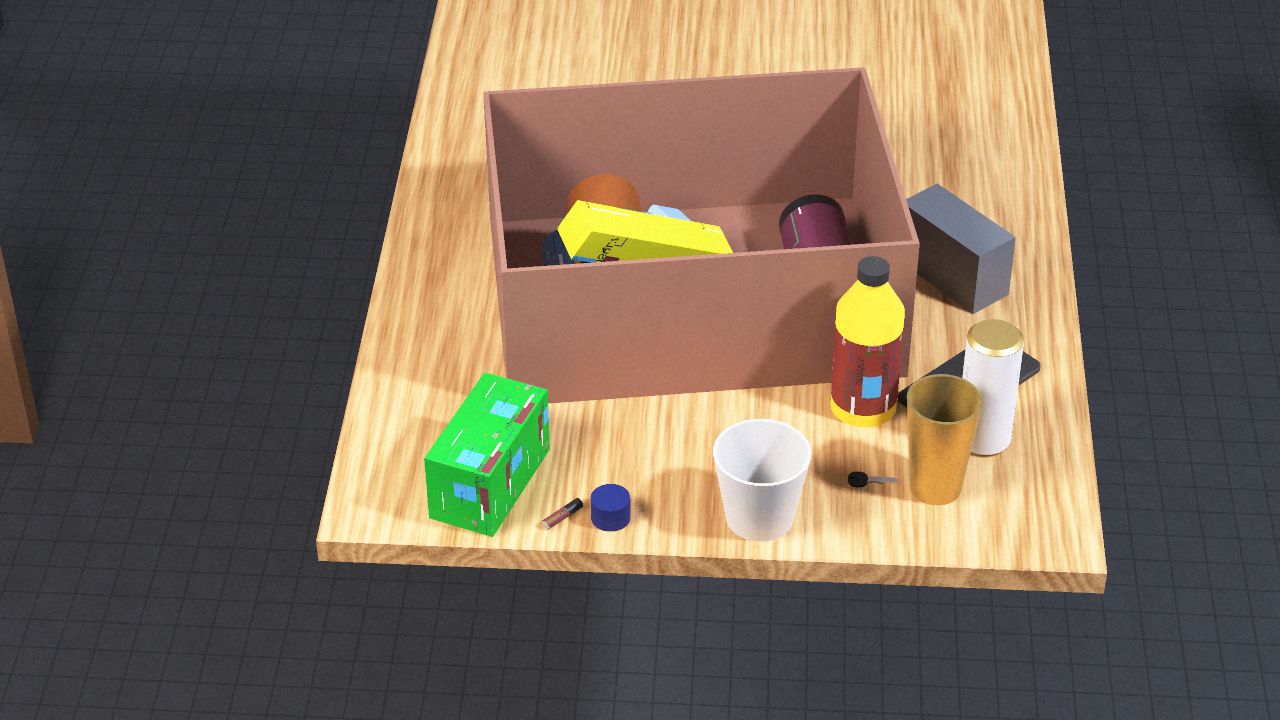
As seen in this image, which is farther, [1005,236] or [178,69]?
[178,69]

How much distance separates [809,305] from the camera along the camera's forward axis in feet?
7.925

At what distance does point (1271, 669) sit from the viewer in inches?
133.73

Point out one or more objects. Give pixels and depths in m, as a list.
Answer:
- cup (940, 435): 2.281 m
- bottle (867, 348): 2.369 m

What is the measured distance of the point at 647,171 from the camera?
265.7 centimetres

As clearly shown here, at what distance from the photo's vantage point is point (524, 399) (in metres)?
2.349

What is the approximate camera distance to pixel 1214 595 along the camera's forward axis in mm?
3502

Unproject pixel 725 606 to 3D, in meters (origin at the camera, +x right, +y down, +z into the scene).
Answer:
(0.120, 0.346, 3.490)

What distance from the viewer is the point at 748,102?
2612 millimetres

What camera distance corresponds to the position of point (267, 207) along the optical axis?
419.0 cm

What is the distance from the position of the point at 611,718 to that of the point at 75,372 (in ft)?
3.605

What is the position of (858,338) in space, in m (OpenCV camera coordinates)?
(0.208, -0.020, 2.364)

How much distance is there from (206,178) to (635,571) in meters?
2.128

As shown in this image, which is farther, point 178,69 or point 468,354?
point 178,69

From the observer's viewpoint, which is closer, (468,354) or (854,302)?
(854,302)

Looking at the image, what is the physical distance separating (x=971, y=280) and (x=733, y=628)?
1.043 meters

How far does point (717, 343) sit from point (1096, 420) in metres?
1.484

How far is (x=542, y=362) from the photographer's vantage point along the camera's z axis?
7.962 feet
